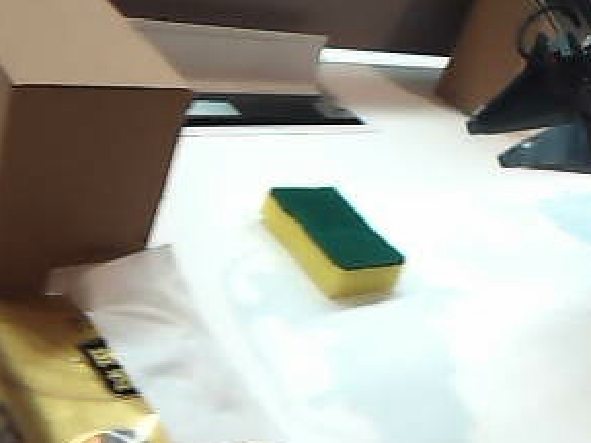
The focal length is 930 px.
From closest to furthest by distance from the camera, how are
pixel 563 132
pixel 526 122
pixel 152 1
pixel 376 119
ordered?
1. pixel 526 122
2. pixel 563 132
3. pixel 152 1
4. pixel 376 119

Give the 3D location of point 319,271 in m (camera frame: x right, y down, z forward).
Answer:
(0.017, 0.037, 0.683)

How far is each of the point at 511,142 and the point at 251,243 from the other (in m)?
0.505

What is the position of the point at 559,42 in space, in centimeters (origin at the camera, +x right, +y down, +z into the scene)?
(16.9, -11.6, 58.2)

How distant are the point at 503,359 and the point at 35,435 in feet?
1.240

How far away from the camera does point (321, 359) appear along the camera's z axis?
2.017ft

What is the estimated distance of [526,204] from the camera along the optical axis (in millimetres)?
960

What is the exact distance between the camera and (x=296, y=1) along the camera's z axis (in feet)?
3.288

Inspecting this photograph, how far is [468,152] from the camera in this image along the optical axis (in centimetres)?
102.4

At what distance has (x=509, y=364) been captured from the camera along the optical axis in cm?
68.7

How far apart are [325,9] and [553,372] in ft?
1.691

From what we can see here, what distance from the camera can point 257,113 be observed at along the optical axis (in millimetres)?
914

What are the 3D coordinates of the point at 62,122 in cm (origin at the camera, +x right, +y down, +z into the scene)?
(-10.5, -4.6, 44.1)

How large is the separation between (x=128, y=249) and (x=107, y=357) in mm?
78

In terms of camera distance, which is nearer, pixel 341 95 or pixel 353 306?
pixel 353 306

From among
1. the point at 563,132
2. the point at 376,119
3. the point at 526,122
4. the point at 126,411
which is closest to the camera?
the point at 126,411

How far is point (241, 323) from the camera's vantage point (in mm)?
620

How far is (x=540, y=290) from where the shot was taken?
80.5cm

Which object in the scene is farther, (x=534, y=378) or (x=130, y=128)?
(x=534, y=378)

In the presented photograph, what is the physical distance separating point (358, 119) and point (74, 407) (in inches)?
24.31

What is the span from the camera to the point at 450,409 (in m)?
0.615

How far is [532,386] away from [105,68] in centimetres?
39.2

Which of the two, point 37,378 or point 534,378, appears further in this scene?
point 534,378
